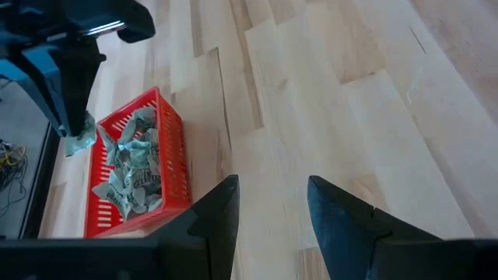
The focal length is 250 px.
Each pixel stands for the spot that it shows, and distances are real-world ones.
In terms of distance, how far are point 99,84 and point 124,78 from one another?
71mm

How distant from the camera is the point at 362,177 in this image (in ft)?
0.696

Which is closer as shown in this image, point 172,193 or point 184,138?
point 172,193

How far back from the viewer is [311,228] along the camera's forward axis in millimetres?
216

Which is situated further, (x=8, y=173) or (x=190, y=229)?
(x=8, y=173)

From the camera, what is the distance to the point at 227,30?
36.2 centimetres

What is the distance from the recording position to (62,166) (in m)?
0.432

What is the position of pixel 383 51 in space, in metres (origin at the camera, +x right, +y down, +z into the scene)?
(0.129, -0.088, 0.244)

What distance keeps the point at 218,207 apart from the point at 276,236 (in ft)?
0.556

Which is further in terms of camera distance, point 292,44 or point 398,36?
point 292,44

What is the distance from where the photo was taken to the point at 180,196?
0.848ft

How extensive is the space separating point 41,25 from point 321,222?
0.242 meters

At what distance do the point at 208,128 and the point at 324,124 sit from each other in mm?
142

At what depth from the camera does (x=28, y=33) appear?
0.624 ft

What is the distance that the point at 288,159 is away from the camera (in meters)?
0.249

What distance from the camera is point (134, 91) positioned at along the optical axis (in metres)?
0.415

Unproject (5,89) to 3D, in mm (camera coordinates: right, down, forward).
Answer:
(-3148, -682, 3194)

